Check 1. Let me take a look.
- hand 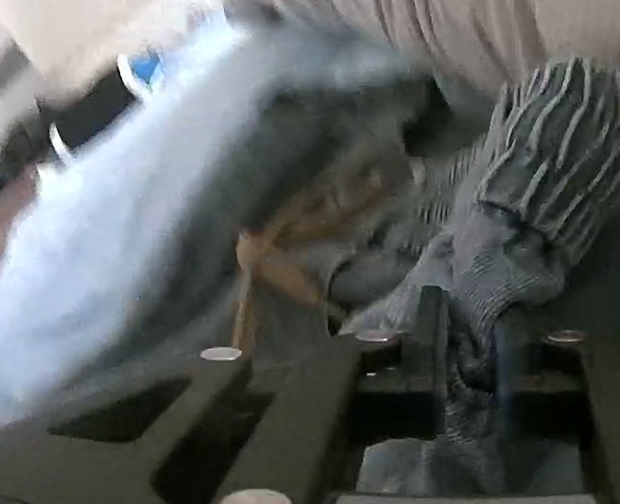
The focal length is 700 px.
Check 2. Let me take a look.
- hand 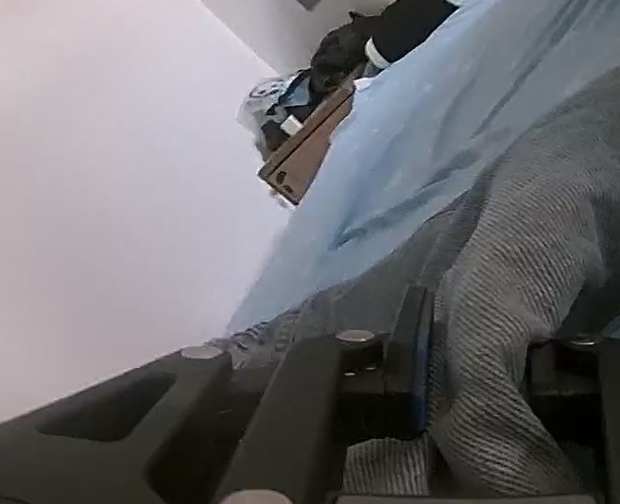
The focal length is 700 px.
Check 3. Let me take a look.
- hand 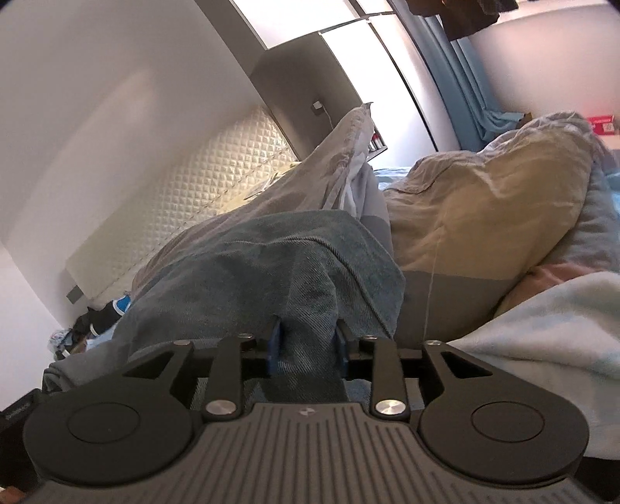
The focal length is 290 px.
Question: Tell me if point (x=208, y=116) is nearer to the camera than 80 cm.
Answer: Nope.

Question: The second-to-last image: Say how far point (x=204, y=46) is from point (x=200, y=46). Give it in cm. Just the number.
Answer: 2.0

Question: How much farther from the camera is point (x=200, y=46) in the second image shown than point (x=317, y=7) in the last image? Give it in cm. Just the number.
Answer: 95.3

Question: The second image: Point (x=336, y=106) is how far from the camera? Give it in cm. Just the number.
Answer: 179.2

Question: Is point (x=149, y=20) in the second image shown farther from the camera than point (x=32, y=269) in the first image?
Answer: Yep.

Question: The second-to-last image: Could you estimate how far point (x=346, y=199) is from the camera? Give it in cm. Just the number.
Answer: 98.7

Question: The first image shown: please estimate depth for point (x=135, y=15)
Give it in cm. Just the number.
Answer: 171.5

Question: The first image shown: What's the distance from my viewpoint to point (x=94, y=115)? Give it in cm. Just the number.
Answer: 155.1

